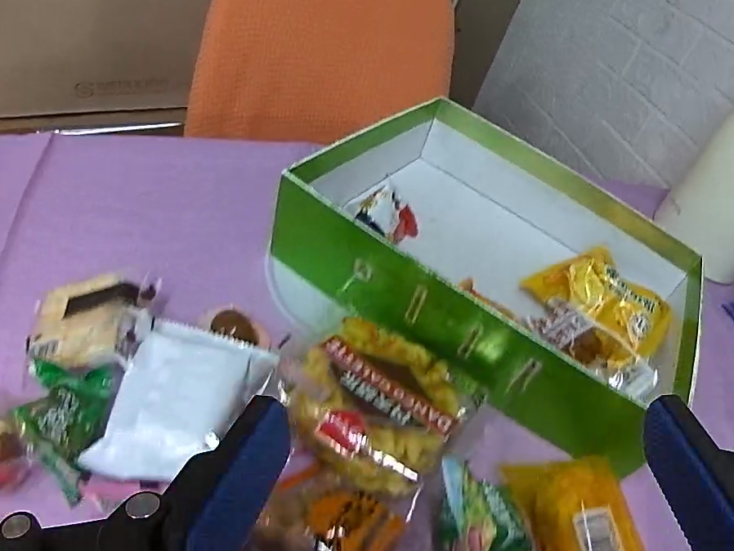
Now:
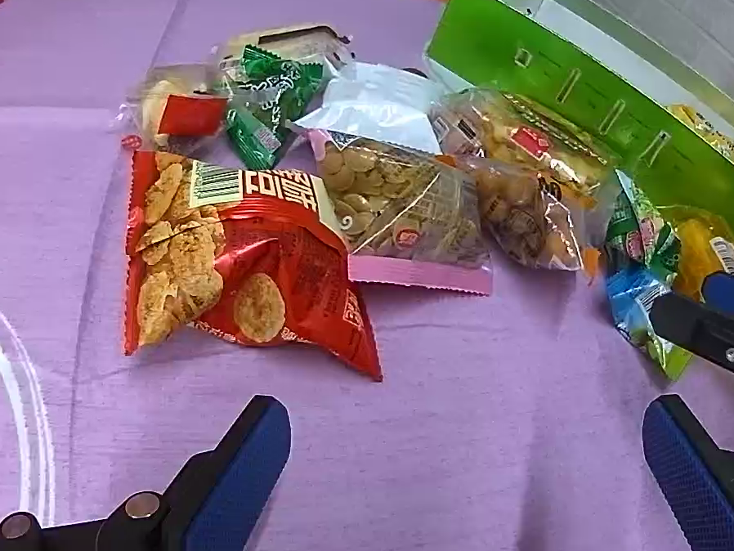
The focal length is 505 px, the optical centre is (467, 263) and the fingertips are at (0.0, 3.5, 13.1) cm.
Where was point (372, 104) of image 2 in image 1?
[149, 430]
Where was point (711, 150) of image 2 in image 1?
[588, 379]
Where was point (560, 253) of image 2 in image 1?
out of view
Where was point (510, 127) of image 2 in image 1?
[321, 409]
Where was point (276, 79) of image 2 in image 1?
[56, 412]
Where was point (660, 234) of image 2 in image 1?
[494, 540]
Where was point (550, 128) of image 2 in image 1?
[381, 386]
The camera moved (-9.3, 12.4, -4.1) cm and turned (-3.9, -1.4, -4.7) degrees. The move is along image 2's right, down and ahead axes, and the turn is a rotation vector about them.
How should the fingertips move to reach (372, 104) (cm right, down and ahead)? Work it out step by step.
In image 1: (149, 430)
Lens distortion: too large to triangulate
Estimated depth ≈ 22.6 cm
Right of the camera ≈ -4.5 cm
Down from the camera ≈ -7.5 cm
From the fingertips = (right, down, depth) - fingertips = (-4.5, -7.5, 22.6) - (0.0, 3.5, 13.1) = (-4.5, -11.0, 9.5) cm
If I closed now, would that point be between the fingertips? no
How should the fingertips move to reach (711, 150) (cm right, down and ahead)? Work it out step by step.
In image 1: (588, 379)
Lens distortion: too large to triangulate
Estimated depth ≈ 29.8 cm
Right of the camera ≈ 16.1 cm
Down from the camera ≈ -7.4 cm
From the fingertips = (right, down, depth) - fingertips = (16.1, -7.4, 29.8) - (0.0, 3.5, 13.1) = (16.1, -10.9, 16.7) cm
If I closed now, would that point be between the fingertips? no
